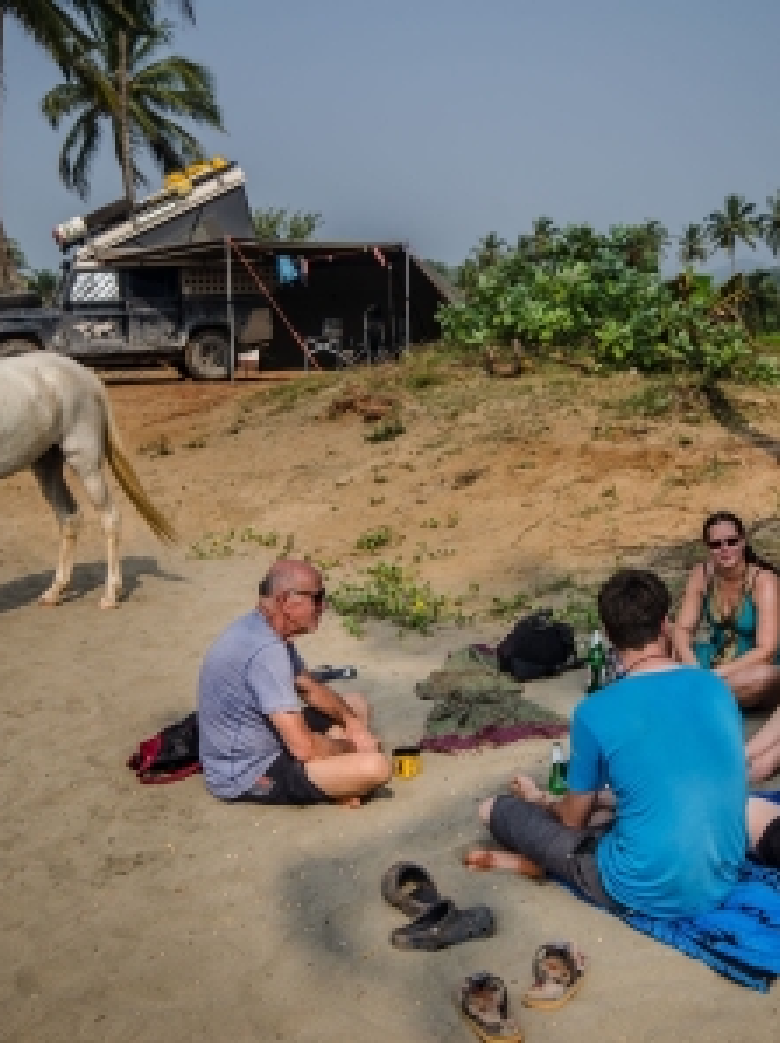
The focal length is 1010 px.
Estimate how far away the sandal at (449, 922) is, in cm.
343.8
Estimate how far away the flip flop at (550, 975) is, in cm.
314.1
